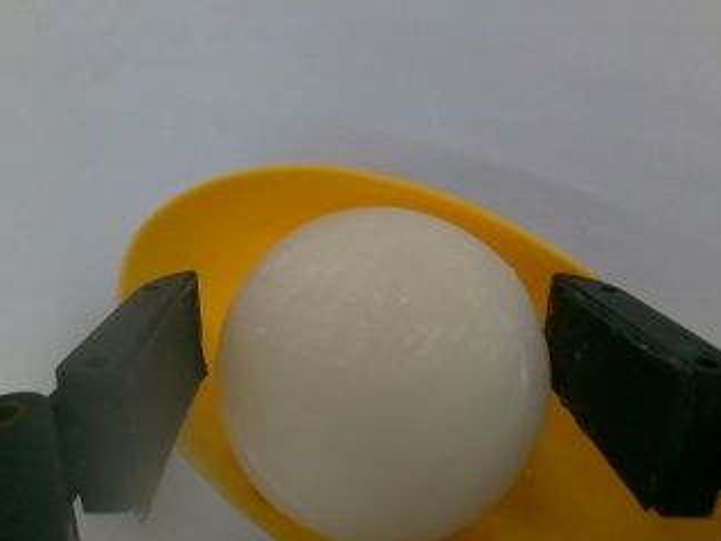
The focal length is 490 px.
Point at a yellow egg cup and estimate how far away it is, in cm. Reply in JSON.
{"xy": [210, 231], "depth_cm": 11.1}
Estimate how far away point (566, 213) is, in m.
0.152
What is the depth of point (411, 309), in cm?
7.4
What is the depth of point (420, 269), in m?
0.076
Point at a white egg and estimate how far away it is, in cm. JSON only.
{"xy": [384, 357], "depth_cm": 7.2}
